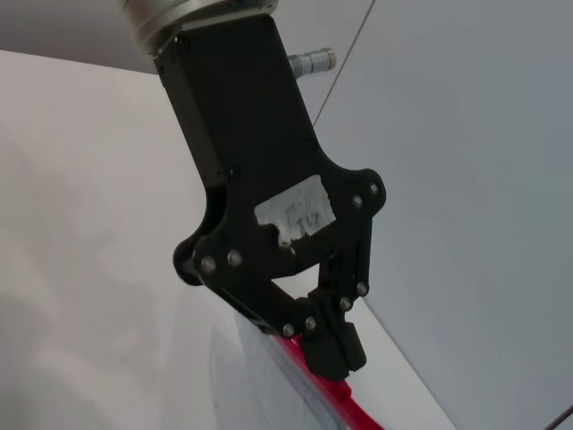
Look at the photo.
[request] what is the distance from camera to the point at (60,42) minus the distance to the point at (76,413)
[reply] 44.9cm
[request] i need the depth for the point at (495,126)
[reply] 45.5cm
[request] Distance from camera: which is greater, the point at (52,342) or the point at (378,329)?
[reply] The point at (378,329)
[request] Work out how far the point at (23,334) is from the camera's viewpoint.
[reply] 35.7cm
